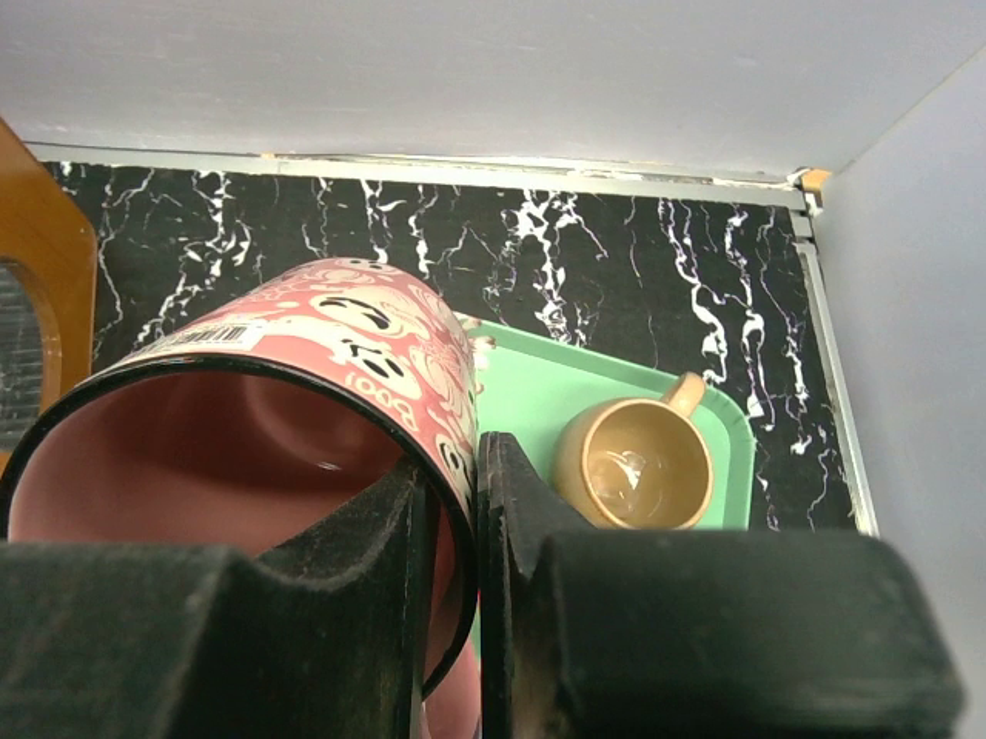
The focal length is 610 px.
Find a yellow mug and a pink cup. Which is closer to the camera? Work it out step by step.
Yellow mug: pixel (632, 468), depth ≈ 43.5 cm
Pink cup: pixel (244, 424), depth ≈ 17.2 cm
Comparison: 17.2 < 43.5
Answer: pink cup
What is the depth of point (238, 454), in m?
0.17
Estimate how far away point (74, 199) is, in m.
0.46
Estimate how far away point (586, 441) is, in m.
0.36
